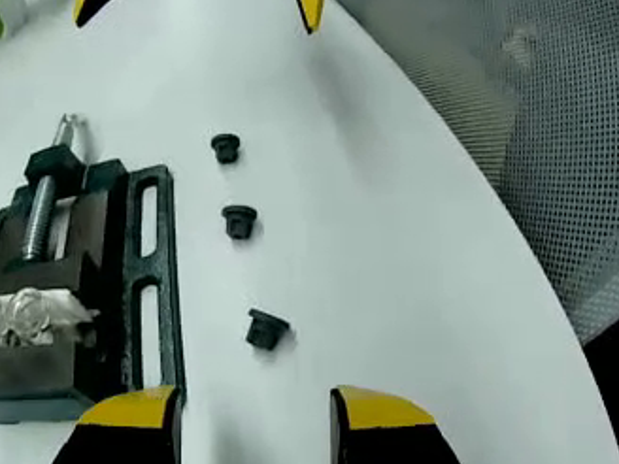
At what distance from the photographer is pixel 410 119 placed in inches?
10.34

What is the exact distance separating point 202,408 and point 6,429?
10.7 centimetres

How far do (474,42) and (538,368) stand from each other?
0.764ft

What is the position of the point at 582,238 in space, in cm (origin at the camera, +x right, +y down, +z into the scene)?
(15.2, 0.5, 18.3)

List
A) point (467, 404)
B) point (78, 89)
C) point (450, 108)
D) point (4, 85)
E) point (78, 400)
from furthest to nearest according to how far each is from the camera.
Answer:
point (4, 85) > point (78, 89) > point (450, 108) > point (467, 404) > point (78, 400)

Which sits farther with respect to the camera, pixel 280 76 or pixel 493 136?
pixel 280 76

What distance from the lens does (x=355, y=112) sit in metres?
0.27

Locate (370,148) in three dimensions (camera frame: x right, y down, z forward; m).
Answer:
(0.039, -0.052, 0.246)

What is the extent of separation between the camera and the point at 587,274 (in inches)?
6.81

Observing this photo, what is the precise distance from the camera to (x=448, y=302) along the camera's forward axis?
7.06 inches

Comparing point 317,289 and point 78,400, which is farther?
point 317,289

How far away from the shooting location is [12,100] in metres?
0.34

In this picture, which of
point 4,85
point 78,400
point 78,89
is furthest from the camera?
point 4,85

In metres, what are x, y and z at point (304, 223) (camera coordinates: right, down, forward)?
(-0.002, -0.005, 0.212)

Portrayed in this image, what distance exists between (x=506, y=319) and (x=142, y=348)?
17.2 cm

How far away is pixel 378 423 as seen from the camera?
9.0 centimetres

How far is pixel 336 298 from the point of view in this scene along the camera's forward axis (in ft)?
0.60

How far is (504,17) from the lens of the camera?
23.8 centimetres

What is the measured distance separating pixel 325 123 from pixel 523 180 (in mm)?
138

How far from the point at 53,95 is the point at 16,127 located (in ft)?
0.18

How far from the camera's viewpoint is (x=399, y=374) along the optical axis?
160mm

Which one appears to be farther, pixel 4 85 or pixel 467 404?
pixel 4 85

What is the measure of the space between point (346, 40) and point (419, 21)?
7.3cm
